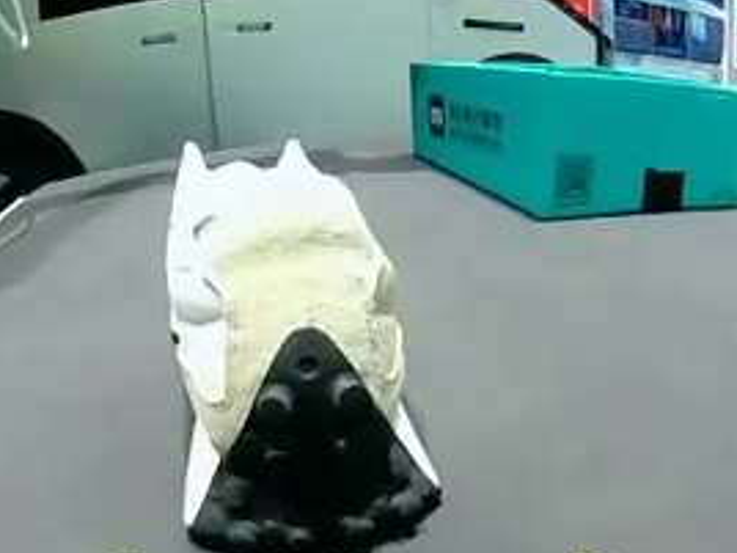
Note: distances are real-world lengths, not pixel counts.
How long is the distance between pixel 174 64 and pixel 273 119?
0.525 m

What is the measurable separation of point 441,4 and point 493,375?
8.871 ft

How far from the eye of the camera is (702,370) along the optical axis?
27.9 cm

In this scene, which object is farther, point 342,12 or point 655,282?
point 342,12

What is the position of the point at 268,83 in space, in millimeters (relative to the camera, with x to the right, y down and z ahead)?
(-445, -886, 2533)

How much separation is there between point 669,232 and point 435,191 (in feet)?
0.847

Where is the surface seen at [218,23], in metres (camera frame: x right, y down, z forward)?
(-0.646, -1.144, 2.370)

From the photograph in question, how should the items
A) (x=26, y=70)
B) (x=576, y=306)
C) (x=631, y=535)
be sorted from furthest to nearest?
(x=26, y=70) → (x=576, y=306) → (x=631, y=535)

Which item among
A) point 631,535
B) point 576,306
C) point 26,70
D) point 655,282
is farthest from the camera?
point 26,70

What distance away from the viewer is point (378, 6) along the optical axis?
2.527 m

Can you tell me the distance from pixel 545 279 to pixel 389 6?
248.9 centimetres

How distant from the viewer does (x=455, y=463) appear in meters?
0.226

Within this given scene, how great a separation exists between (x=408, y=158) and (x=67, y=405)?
0.655 m

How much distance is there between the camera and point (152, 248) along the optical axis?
0.519m

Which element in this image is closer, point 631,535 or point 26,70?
point 631,535

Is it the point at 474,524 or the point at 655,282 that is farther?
the point at 655,282

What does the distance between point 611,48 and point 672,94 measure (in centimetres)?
290.6

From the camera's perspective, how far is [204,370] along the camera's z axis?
0.169 meters

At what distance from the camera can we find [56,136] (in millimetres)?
2326

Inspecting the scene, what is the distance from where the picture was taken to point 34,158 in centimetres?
232.3

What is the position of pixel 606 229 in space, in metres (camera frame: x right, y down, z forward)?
(0.218, -0.048, 0.506)

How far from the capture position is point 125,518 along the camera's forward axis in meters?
0.201

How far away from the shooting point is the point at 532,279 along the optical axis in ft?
1.323
